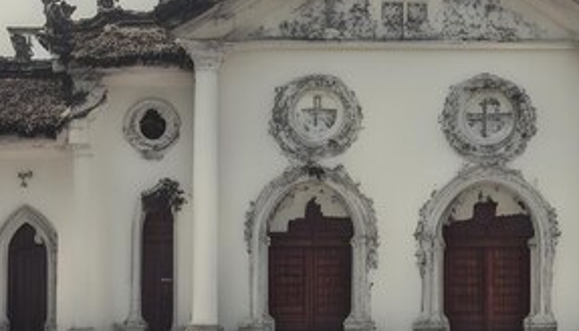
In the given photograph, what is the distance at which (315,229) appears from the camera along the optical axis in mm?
31209

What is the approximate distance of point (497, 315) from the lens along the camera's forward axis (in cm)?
3100

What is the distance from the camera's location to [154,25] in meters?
31.7

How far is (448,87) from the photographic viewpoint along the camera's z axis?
3044 centimetres

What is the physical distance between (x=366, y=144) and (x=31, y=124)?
6765mm

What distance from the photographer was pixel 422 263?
30.3m

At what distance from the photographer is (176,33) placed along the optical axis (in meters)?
30.0

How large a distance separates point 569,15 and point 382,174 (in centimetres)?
456

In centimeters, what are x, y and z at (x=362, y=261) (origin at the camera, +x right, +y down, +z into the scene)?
(135, 178, 3048)

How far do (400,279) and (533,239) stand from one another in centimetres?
262

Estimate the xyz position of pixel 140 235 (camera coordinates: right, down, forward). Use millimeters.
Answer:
(-2885, 1345, 32108)

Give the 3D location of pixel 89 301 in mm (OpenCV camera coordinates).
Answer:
(-3836, 2618, 32011)

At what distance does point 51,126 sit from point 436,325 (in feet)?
27.9

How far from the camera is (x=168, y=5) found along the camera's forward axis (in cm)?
2978

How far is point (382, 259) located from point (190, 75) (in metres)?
5.06

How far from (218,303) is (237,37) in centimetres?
493

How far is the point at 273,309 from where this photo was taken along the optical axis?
31203 mm

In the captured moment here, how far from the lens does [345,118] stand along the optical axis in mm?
30543
